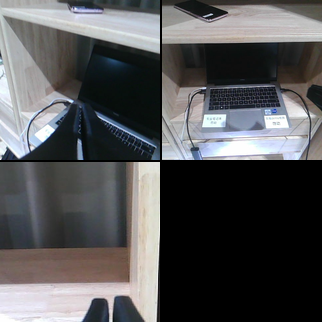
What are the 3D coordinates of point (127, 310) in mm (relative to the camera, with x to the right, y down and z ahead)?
(15, 22, 102)

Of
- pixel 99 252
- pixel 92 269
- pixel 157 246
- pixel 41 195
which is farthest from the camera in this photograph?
pixel 41 195

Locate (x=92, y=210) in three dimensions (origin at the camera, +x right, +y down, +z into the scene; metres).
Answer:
(0.025, -0.065, 0.650)

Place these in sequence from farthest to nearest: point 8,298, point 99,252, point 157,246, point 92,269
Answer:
point 99,252 > point 92,269 > point 8,298 > point 157,246

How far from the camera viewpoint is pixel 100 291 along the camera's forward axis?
448mm

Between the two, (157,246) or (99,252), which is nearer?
(157,246)

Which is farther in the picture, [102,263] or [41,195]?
[41,195]

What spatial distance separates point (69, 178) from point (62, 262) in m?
0.180

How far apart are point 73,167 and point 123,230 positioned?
0.518 feet

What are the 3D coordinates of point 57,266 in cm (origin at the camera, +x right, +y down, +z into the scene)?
(-3.6, 4.0, 52.9)

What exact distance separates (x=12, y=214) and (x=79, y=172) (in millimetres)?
162

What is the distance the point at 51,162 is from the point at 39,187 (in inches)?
2.15

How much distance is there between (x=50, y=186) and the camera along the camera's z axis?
633mm

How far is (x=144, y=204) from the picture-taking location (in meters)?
0.240

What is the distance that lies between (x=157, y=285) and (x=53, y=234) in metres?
0.426

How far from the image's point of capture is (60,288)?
1.520ft

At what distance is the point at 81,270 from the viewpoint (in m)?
0.509

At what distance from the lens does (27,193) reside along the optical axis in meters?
0.637

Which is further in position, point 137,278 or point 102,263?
point 102,263

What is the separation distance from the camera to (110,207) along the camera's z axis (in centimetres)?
64.1

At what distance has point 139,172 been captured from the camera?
234mm

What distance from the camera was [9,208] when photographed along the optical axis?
2.156 ft

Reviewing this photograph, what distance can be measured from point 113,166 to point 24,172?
0.562ft
